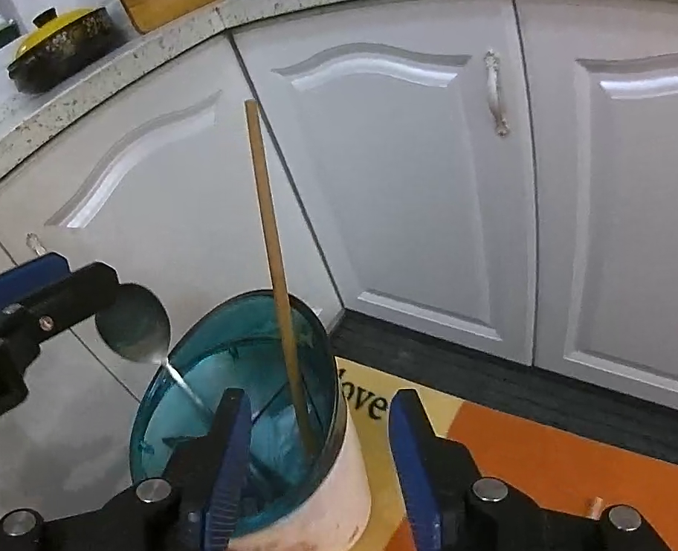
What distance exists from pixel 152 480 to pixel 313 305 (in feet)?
2.99

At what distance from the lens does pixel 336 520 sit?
0.21m

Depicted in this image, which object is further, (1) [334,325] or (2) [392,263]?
(1) [334,325]

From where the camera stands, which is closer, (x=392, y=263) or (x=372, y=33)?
(x=372, y=33)

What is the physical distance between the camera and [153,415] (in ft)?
0.75

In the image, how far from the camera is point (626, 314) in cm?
59.0

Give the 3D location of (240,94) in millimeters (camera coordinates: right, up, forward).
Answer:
(-160, 302, 705)

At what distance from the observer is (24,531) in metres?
0.06

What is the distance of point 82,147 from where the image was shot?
514 mm

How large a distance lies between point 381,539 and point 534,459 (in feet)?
0.36

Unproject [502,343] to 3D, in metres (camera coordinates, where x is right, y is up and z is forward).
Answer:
(0.309, -0.127, 0.820)

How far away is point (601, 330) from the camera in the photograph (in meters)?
0.64

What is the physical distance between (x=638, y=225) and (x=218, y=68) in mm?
648

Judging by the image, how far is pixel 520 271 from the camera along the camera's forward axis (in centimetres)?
67.2

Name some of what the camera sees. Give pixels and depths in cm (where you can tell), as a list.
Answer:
- blue-rimmed cup [250, 429]
- metal spoon [134, 323]: 22.2 cm
- wooden chopstick [276, 273]
- mat [581, 463]: 24.8 cm

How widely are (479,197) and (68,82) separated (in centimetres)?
78.7

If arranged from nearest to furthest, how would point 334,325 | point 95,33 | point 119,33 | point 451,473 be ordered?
point 451,473 → point 95,33 → point 119,33 → point 334,325

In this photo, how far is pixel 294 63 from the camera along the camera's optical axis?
63.3 centimetres
